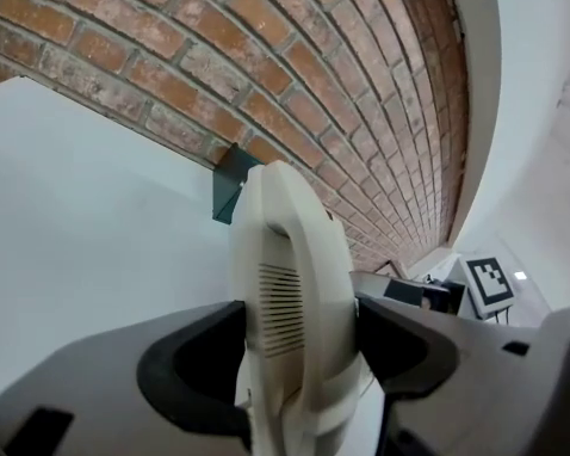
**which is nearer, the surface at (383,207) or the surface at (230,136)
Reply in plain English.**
Between the surface at (383,207) and the surface at (230,136), the one more in the foreground is the surface at (230,136).

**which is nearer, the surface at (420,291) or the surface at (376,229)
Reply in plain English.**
Between the surface at (420,291) and the surface at (376,229), the one more in the foreground is the surface at (420,291).

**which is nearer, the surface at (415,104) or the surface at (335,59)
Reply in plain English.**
Between the surface at (415,104) and the surface at (335,59), the one more in the foreground is the surface at (335,59).

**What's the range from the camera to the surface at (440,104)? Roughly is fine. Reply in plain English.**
The image puts the surface at (440,104) at a depth of 0.36 metres.

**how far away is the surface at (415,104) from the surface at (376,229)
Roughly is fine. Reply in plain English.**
The straight-line distance between the surface at (376,229) and the surface at (415,104) is 0.61 metres.

